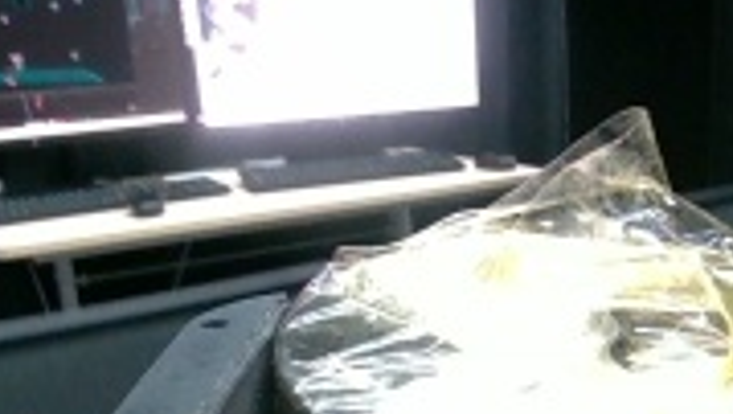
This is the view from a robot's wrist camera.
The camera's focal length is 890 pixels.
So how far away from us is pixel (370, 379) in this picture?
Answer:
0.08m
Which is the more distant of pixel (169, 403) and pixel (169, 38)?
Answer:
pixel (169, 38)
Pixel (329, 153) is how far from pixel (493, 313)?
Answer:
2.06m
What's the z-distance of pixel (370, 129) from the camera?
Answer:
2.18m
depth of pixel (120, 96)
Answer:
1.89m
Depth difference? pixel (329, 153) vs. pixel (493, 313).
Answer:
2.05m
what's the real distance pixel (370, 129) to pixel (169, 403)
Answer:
2.11m
